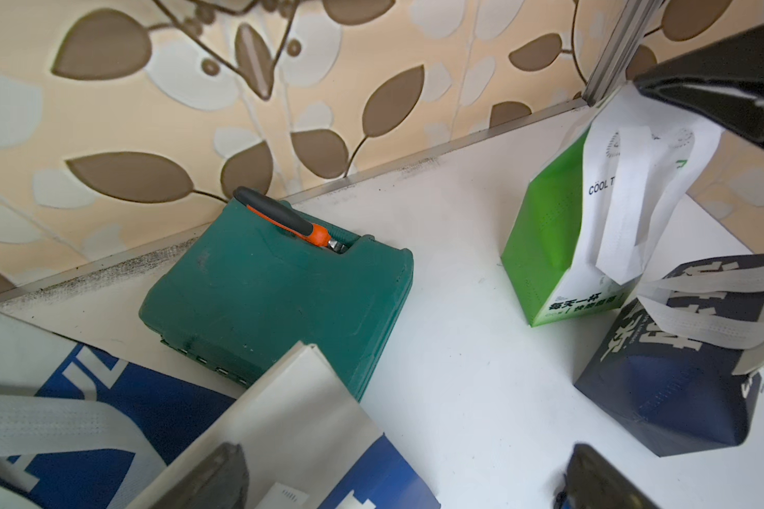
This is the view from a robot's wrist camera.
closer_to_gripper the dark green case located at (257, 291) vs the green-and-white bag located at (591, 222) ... The green-and-white bag
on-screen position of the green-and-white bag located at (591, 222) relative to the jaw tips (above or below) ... Above
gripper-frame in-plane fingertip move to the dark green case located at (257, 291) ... 156 mm to the left, 98 mm down
